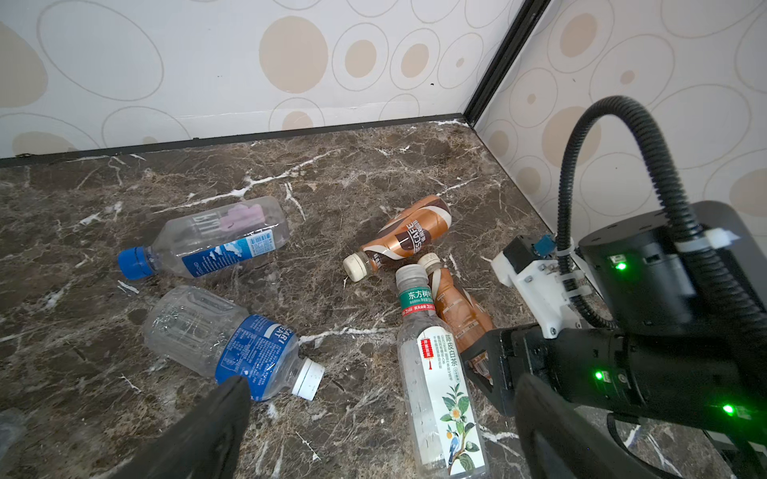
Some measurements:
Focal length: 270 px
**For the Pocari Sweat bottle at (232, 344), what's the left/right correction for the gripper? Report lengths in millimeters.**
Left: 127 millimeters

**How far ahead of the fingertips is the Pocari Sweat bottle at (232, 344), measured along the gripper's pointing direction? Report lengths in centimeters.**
11.2 centimeters

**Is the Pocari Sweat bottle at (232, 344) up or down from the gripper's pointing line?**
Down

